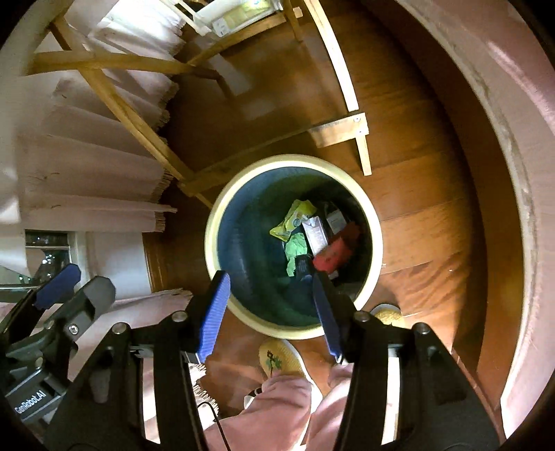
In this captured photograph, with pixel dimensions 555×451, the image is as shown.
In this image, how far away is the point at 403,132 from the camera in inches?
15.62

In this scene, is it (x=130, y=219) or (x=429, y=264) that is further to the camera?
(x=130, y=219)

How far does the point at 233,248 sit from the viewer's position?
1.162 ft

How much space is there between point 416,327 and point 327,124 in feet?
1.03

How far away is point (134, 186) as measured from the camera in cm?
50.4

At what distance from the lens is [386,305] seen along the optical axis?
40.7 centimetres

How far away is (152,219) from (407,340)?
66.4 cm

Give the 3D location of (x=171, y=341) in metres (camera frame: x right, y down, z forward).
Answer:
(-0.039, 0.046, 0.063)

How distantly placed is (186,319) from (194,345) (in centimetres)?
1.3

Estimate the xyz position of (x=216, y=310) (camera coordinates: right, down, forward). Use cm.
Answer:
(-2.9, 4.6, 9.5)

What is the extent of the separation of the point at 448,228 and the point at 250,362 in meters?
0.64

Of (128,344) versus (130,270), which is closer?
(128,344)

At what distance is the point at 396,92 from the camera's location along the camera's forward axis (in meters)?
0.40

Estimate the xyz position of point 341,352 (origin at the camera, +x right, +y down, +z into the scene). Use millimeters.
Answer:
(25, 51, 66)

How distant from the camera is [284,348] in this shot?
18.73 inches

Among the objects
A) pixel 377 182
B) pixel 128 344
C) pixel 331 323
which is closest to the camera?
pixel 128 344

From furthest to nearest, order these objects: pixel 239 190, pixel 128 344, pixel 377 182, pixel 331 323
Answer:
pixel 377 182 → pixel 239 190 → pixel 331 323 → pixel 128 344

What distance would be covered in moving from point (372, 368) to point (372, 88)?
0.57 m

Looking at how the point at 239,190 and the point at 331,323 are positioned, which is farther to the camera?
the point at 239,190

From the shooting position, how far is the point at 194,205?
0.62m

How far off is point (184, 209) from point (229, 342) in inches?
17.32

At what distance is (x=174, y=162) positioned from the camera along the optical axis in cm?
43.6

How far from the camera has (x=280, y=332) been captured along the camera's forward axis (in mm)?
271
